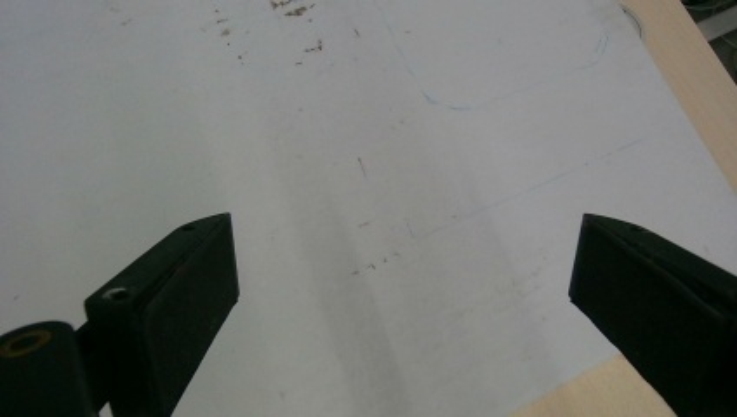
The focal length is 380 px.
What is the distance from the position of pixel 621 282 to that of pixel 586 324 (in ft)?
0.671

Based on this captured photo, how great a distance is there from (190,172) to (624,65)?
34.5cm

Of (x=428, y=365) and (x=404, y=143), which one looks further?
(x=404, y=143)

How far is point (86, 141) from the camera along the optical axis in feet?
0.790

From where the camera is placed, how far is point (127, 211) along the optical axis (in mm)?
234

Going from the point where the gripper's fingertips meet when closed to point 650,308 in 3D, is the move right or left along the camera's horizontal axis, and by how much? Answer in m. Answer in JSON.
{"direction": "right", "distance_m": 0.046}

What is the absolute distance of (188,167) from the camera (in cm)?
24.5

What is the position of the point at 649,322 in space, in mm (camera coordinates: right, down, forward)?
(55, 22, 73)

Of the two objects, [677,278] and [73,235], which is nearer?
[677,278]

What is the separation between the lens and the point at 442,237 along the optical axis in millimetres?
253

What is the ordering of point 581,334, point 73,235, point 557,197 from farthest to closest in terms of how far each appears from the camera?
point 557,197 > point 581,334 > point 73,235

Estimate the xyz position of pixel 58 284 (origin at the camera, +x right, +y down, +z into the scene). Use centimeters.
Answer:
(-18.1, 4.5, 21.9)

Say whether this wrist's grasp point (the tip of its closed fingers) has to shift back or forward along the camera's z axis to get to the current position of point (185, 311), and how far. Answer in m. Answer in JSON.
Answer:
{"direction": "back", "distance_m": 0.040}

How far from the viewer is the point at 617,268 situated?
0.262ft

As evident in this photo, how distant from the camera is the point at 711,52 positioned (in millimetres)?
352

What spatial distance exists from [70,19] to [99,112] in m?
0.074

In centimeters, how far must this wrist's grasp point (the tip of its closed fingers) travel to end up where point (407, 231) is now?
14.0

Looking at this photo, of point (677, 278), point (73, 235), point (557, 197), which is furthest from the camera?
point (557, 197)

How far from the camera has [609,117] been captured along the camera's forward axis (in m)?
0.293

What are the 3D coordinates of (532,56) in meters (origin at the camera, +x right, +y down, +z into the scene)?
(0.131, -0.120, 0.298)

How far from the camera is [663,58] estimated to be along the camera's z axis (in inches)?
13.38

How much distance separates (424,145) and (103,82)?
0.728ft

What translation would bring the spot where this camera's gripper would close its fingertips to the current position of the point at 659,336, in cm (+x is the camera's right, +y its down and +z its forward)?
(4.6, 1.8, -4.2)

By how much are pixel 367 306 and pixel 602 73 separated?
26.3 centimetres

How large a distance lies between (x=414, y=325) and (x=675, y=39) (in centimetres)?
36.3

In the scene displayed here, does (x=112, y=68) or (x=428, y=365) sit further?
(x=112, y=68)

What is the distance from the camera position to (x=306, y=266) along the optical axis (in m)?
0.238
